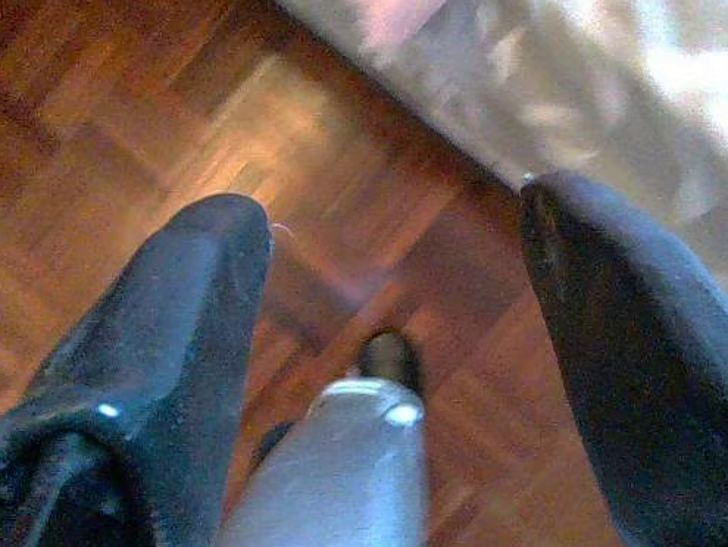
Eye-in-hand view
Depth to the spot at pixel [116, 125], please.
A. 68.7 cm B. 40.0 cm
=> A.
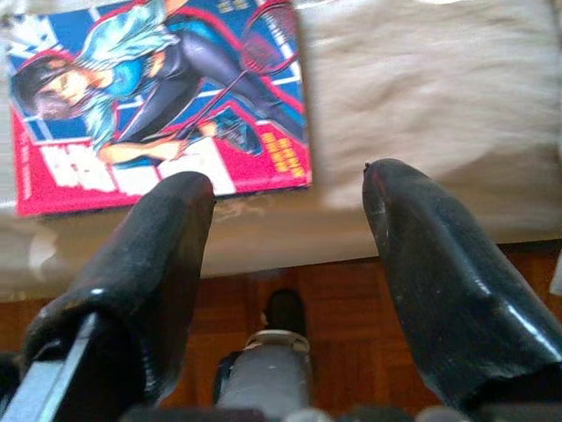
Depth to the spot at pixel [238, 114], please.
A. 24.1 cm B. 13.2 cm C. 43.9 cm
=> A.
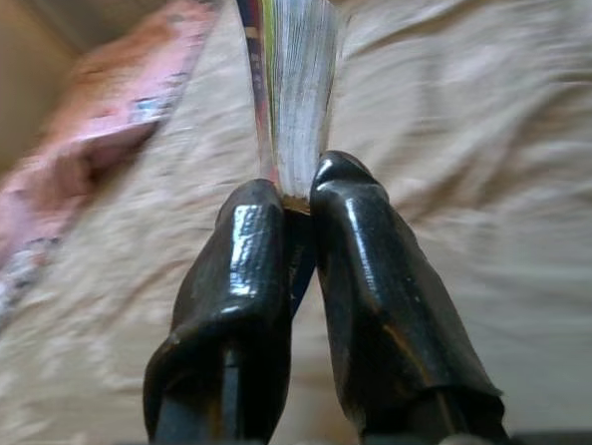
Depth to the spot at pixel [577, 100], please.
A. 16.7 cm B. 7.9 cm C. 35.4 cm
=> C.
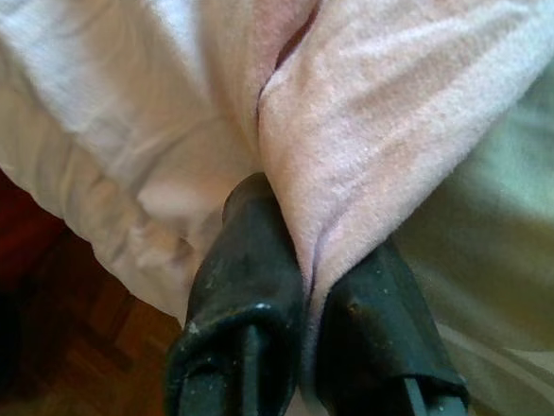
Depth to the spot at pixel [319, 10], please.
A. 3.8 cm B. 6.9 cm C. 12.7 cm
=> B.
